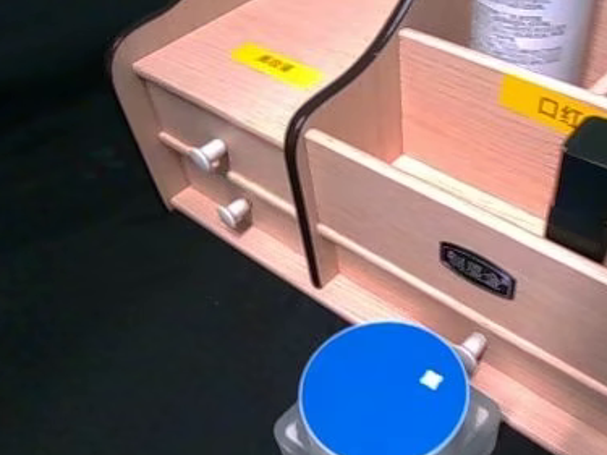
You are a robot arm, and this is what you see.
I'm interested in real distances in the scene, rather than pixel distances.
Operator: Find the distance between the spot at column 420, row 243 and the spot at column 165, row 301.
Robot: 139mm
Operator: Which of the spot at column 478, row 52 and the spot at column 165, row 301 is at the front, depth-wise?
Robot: the spot at column 478, row 52
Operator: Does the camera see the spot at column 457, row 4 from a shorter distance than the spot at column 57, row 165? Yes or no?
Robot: yes
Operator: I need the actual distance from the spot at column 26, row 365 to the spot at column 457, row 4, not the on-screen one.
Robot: 246mm
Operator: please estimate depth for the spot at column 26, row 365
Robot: 295mm
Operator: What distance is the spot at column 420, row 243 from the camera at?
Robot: 225mm
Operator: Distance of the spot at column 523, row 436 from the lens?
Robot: 230mm
